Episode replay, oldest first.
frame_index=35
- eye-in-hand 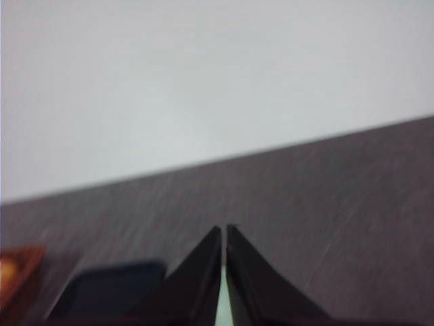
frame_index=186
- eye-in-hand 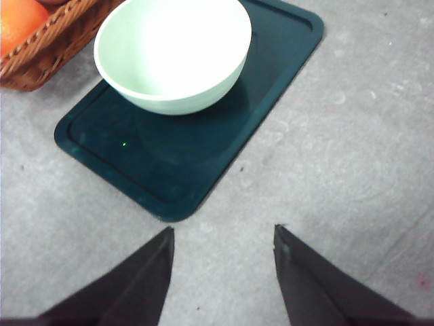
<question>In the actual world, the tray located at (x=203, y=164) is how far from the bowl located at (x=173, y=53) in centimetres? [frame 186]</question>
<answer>12.5</answer>
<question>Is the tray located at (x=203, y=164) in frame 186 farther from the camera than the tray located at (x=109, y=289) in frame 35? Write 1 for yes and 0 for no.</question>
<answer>0</answer>
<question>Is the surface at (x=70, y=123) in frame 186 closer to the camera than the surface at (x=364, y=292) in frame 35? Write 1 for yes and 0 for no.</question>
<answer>1</answer>
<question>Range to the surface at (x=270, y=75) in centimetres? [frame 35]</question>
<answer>65.6</answer>
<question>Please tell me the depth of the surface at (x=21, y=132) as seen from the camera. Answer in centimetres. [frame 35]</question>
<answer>75.4</answer>
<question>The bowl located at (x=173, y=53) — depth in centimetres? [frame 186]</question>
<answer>31.4</answer>
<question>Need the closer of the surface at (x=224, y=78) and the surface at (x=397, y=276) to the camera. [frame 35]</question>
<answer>surface at (x=397, y=276)</answer>
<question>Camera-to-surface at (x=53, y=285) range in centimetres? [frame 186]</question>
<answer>23.9</answer>
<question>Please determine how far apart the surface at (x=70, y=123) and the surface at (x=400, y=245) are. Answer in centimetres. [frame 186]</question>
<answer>30.5</answer>
